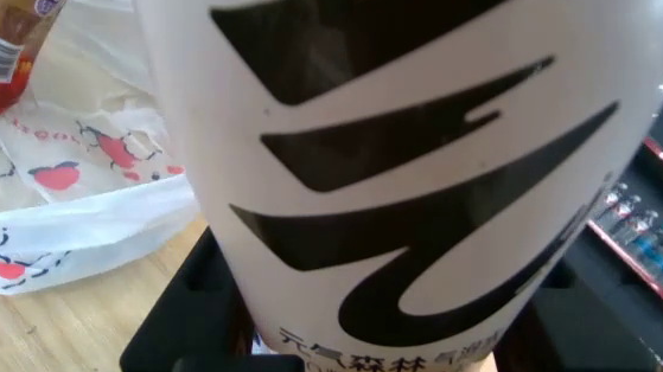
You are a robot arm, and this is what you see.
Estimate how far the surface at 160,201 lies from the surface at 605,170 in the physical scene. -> roughly 23.1 centimetres
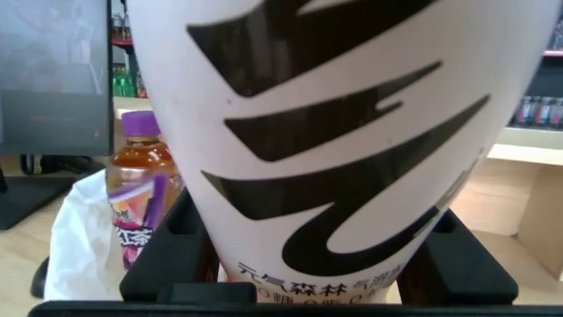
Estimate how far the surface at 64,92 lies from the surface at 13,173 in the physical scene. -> roughly 30.3 centimetres
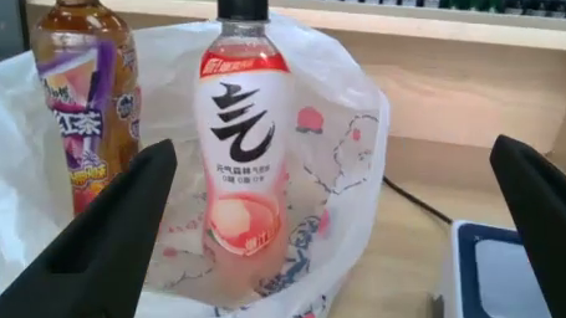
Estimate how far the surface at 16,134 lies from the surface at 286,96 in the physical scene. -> roughly 20.2 centimetres
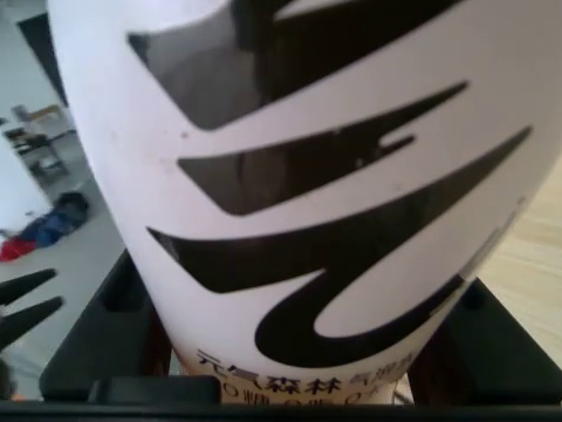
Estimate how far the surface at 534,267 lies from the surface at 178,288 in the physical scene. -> roughly 28.7 centimetres
